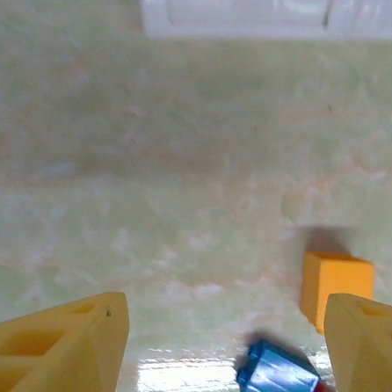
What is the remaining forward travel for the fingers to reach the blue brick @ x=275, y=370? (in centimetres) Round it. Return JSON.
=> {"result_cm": 6}
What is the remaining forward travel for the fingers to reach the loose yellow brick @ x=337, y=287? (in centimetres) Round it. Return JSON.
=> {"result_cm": 7}
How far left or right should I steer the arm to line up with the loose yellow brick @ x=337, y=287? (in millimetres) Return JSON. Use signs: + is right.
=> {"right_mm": 62}
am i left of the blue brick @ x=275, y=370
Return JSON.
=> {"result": true}
